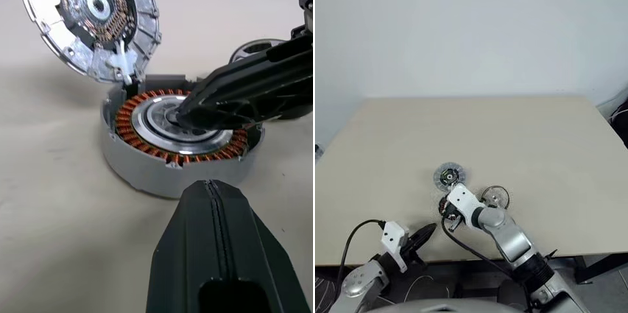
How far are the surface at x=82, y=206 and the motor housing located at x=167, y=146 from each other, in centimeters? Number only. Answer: 5.1
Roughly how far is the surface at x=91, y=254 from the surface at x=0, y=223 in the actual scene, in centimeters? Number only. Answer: 4.4
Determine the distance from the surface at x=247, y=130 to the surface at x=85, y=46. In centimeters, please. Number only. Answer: 10.4
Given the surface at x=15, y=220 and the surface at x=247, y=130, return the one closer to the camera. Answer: surface at x=15, y=220
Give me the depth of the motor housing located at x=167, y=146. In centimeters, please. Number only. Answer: 14.7
